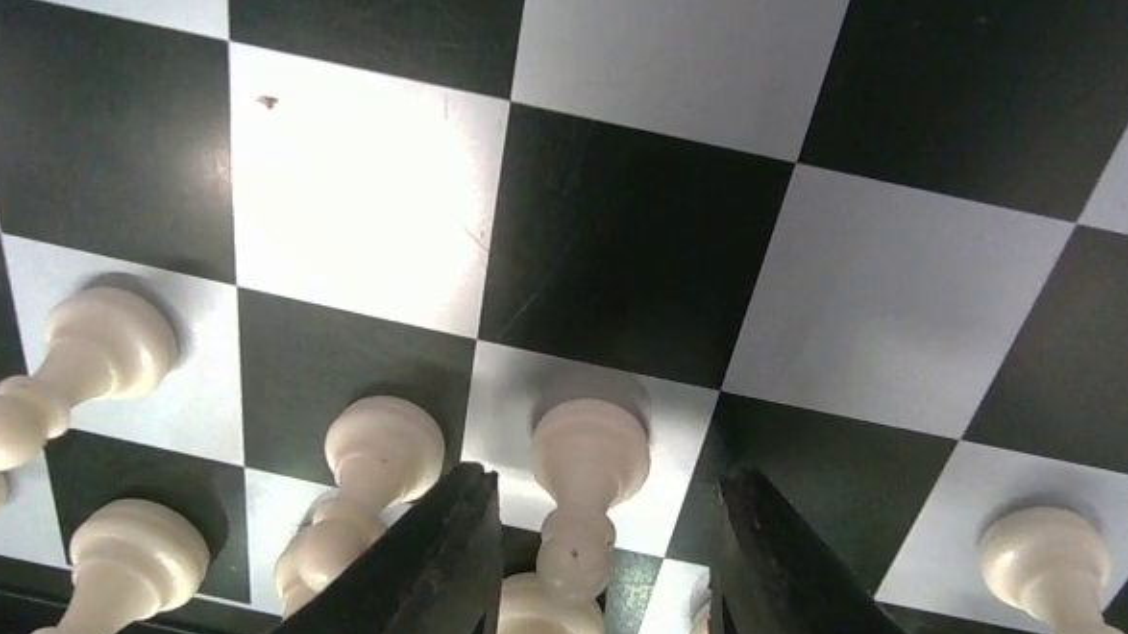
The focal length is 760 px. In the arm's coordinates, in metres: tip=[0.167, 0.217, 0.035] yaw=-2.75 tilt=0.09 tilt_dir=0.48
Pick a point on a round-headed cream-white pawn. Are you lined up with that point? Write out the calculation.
Round-headed cream-white pawn: at (588, 444)
Going straight down, the gripper lands at: (612, 509)
Error right in the picture ≈ -0.003 m
Error up in the picture ≈ 0.009 m
Picture right, in the arm's axes = (cos(yaw), sin(yaw)) = (cos(-2.75), sin(-2.75)) = (-0.924, -0.382)
Picture up, in the arm's axes = (-sin(yaw), cos(yaw)) = (0.382, -0.924)
Move = error right · picture right + error up · picture up = -0.003 · (-0.924, -0.382) + 0.009 · (0.382, -0.924) = (0.006, -0.007) m
Target = tip + move = (0.167, 0.217) + (0.006, -0.007) = (0.173, 0.210) m
Length of the move = √(0.006² + (-0.007)²) = 0.009 m
Lined up (within 0.02 m)? 0.009 < 0.02, so yes
